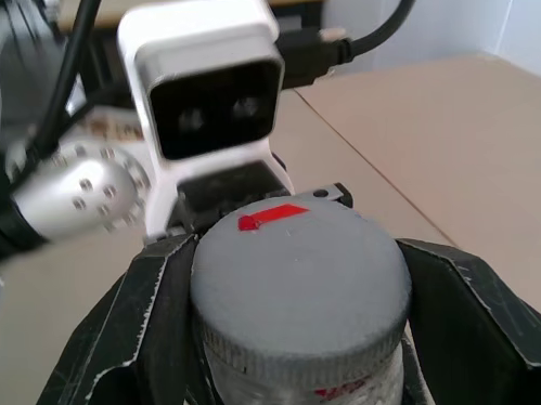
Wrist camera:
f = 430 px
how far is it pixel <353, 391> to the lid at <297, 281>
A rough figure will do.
~1in
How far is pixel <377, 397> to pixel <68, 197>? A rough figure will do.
~7in
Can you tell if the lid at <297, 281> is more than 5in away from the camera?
no
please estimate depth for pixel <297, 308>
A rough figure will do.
~3in
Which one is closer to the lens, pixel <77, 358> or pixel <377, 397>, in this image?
pixel <77, 358>
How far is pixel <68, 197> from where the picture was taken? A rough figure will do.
~8in
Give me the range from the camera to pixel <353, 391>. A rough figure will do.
~3in
